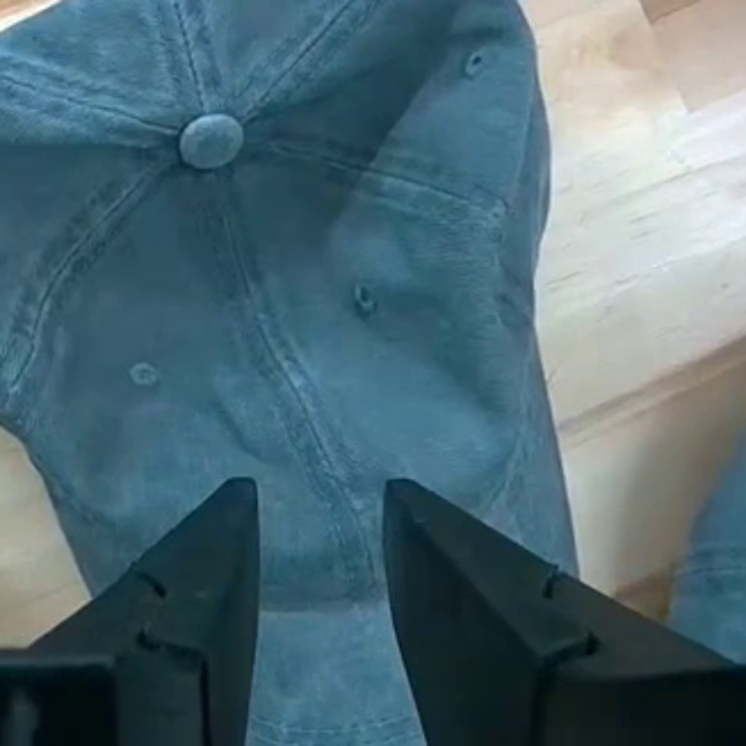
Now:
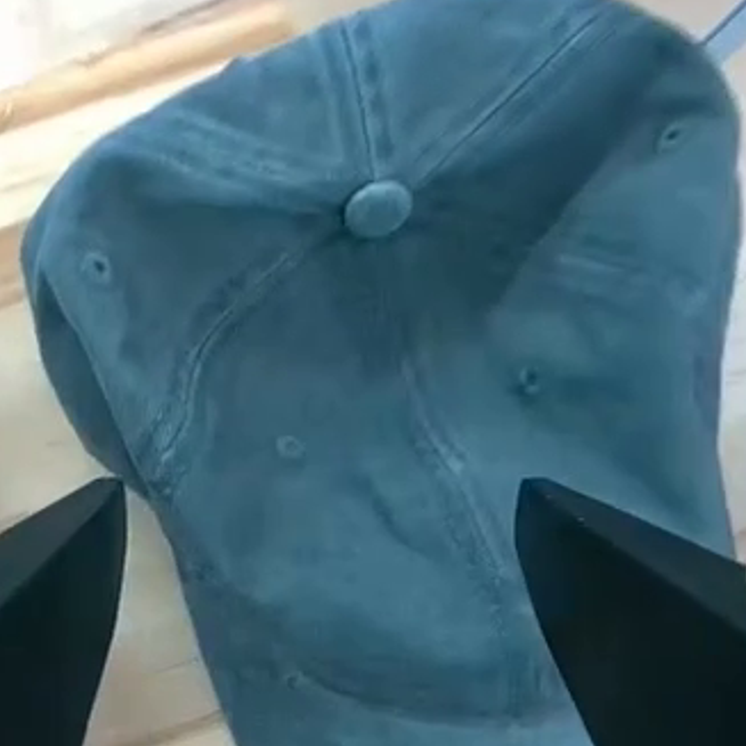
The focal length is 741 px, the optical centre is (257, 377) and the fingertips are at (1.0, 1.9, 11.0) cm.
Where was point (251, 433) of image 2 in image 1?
[106, 362]
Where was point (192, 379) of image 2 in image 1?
[41, 315]
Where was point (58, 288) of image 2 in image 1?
out of view
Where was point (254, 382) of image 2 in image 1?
[107, 313]
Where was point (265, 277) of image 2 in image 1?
[111, 210]
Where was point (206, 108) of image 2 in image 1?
[32, 46]
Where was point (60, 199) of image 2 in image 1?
out of view
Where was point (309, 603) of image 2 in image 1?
[162, 513]
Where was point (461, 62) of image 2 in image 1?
out of view
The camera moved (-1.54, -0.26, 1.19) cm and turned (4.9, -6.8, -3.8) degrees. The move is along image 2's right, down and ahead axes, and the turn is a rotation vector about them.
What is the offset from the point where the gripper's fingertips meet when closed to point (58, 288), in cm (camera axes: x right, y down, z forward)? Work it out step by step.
Match in image 1: out of view, so can't triangulate
Estimated depth ≈ 16.5 cm
Right of the camera = (x - centre x) × depth / focal length = (58 - 257) × 16.5 / 741 = -4.4 cm
Down from the camera = (y - centre y) × depth / focal length = (288 - 377) × 16.5 / 741 = -2.0 cm
Offset = (right, down, depth) - fingertips = (-4.4, -2.0, 16.5) - (1.0, 1.9, 11.0) = (-5.4, -3.9, 5.5) cm
Would the fingertips close on that exact spot? no
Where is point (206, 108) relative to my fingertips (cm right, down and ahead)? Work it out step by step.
Match in image 1: (32, 46)
Lens distortion: small
Without the rotation = (32, 46) rotated by (-4.9, 6.8, 3.8) degrees = (150, 116)
Parallax in x = 150 - 206 = -56 px
Pixels from centre = 150 - 257 = -107 px
Depth = (focal length × move right - pixels from centre × move ahead) / parallax = (741 × (-1.54) - (-107) × 1.19) / (-56) = (-1141.14 - (-127.33)) / (-56) = -1013.81 / (-56) = 18.1 cm
Right of the camera = (x - centre x) × depth / focal length = (206 - 257) × 18.1 / 741 = -1.2 cm
Down from the camera = (y - centre y) × depth / focal length = (108 - 377) × 18.1 / 741 = -6.6 cm
Offset = (right, down, depth) - fingertips = (-1.2, -6.6, 18.1) - (1.0, 1.9, 11.0) = (-2.2, -8.5, 7.1) cm
Would the fingertips close on that exact spot? no
